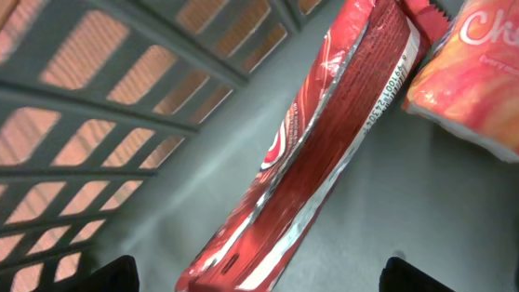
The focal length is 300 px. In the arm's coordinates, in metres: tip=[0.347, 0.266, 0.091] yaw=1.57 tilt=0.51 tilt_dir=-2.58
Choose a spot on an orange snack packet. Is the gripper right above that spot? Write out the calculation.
Orange snack packet: pixel (481, 89)
Where the gripper would land: (282, 239)
Gap right in the picture ≈ 0.073 m
Gap up in the picture ≈ 0.062 m
Picture right, in the arm's axes = (cos(yaw), sin(yaw)) = (cos(1.57), sin(1.57)) = (0.001, 1.000)
Picture up, in the arm's axes = (-sin(yaw), cos(yaw)) = (-1.000, 0.001)
Move = gap right × picture right + gap up × picture up = 0.073 × (0.001, 1.000) + 0.062 × (-1.000, 0.001) = (-0.062, 0.073) m
Target = tip + move = (0.347, 0.266) + (-0.062, 0.073) = (0.285, 0.339) m
Distance to move = √((-0.062)² + 0.073²) = 0.096 m
Lined up (within 0.02 m)? 0.096 ≥ 0.02, so no
